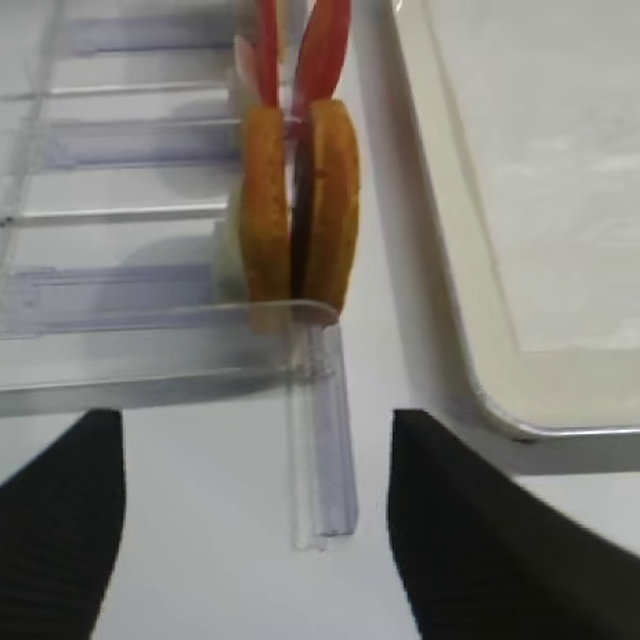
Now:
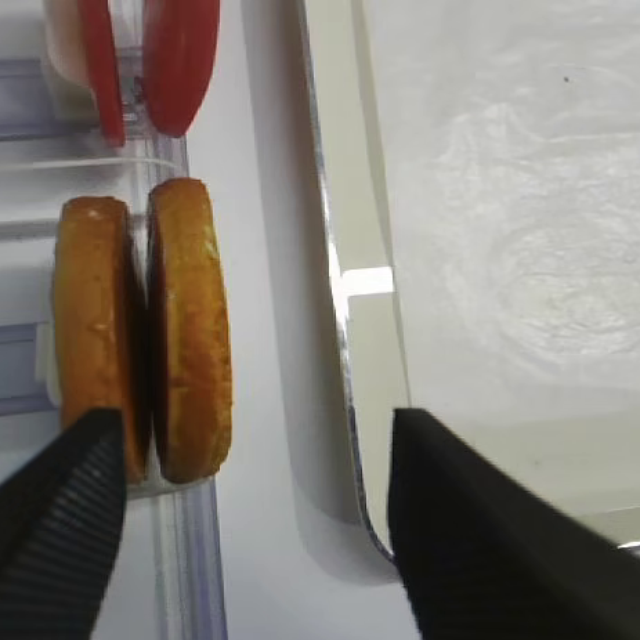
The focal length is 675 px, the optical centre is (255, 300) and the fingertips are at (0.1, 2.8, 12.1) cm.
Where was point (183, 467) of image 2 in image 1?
[322, 258]
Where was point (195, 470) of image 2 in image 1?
[331, 266]
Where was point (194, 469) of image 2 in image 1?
[331, 264]
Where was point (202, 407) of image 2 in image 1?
[339, 194]
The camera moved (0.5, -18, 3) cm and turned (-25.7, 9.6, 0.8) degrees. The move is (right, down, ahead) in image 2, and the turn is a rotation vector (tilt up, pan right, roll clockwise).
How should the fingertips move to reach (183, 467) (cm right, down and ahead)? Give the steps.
Same point in image 1: (322, 258)
Lens distortion: small
With the camera's turn undone = (322, 258) rotated by (25.7, -9.6, -0.8) degrees = (205, -79)
Parallax in y = -79 − 467 = -546 px
Pixels from centre = -79 − 300 = -379 px
Depth = (focal length × move down − pixels from centre × move ahead) ÷ parallax = (675 × (-18) − (-379) × 3) ÷ (-546) = (-12150 − (-1137)) ÷ (-546) = -11013 ÷ (-546) = 20.2 cm
Right of the camera = (x − centre x) × depth ÷ focal length = (183 − 255) × 20.2 ÷ 675 = -2.2 cm
Down from the camera = (y − centre y) × depth ÷ focal length = (467 − 300) × 20.2 ÷ 675 = 5.0 cm
Offset = (right, down, depth) − fingertips = (-2.2, 5.0, 20.2) − (0.1, 2.8, 12.1) = (-2.3, 2.2, 8.1) cm
Between the fingers? no
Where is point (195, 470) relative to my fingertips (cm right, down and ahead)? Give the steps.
Same point in image 1: (331, 266)
Lens distortion: small
With the camera's turn undone = (331, 266) rotated by (25.7, -9.6, -0.8) degrees = (215, -68)
Parallax in y = -68 − 470 = -538 px
Pixels from centre = -68 − 300 = -368 px
Depth = (focal length × move down − pixels from centre × move ahead) ÷ parallax = (675 × (-18) − (-368) × 3) ÷ (-538) = (-12150 − (-1104)) ÷ (-538) = -11046 ÷ (-538) = 20.5 cm
Right of the camera = (x − centre x) × depth ÷ focal length = (195 − 255) × 20.5 ÷ 675 = -1.8 cm
Down from the camera = (y − centre y) × depth ÷ focal length = (470 − 300) × 20.5 ÷ 675 = 5.2 cm
Offset = (right, down, depth) − fingertips = (-1.8, 5.2, 20.5) − (0.1, 2.8, 12.1) = (-1.9, 2.4, 8.4) cm
Between the fingers? no
